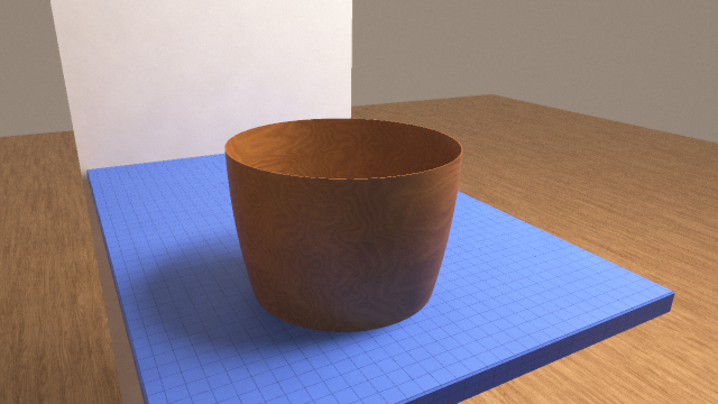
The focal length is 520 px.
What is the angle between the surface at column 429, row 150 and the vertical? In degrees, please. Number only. 2
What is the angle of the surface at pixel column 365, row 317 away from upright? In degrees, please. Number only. 12
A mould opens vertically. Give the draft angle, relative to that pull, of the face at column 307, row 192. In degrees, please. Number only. 1
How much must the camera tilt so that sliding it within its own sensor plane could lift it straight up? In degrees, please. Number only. 21
